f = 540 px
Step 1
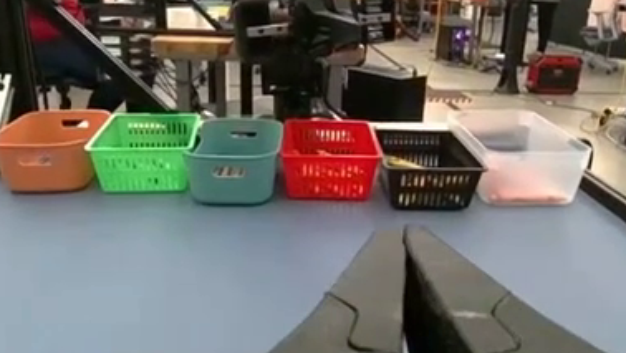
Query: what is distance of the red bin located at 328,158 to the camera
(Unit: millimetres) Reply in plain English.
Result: About 586mm from the camera.
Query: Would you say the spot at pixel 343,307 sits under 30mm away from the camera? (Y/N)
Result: N
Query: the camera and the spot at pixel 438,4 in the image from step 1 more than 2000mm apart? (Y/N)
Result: Y
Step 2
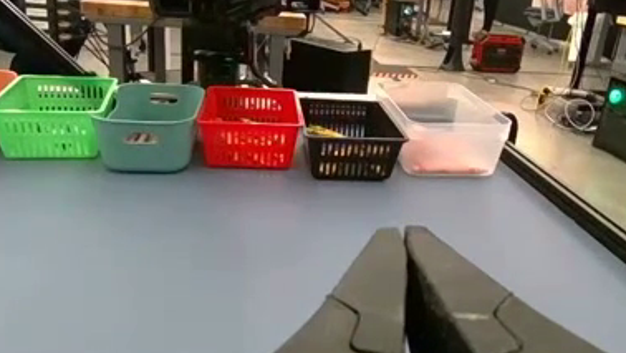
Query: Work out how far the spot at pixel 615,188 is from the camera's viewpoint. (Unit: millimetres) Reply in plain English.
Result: 2803mm or so.
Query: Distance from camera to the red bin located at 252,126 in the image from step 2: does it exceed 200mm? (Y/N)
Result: Y
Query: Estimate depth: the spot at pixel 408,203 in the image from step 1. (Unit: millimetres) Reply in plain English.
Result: The spot at pixel 408,203 in the image from step 1 sits about 581mm away.
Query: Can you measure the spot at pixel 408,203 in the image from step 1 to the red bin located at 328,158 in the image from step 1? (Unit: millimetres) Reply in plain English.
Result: 98mm
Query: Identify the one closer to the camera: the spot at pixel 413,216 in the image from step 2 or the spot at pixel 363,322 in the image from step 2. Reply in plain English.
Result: That would be the spot at pixel 363,322 in the image from step 2.
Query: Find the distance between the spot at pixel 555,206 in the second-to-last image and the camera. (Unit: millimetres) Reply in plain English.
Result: The camera is 605mm from the spot at pixel 555,206 in the second-to-last image.
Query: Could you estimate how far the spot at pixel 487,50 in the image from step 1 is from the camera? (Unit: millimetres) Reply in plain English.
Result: Close to 5121mm.
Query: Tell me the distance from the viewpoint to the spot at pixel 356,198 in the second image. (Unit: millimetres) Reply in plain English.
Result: Its depth is about 547mm.
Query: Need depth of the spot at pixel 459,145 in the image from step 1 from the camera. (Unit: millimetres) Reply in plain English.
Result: Looks like 656mm.
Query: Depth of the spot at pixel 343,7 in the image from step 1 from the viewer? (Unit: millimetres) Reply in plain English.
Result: Depth: 563mm.
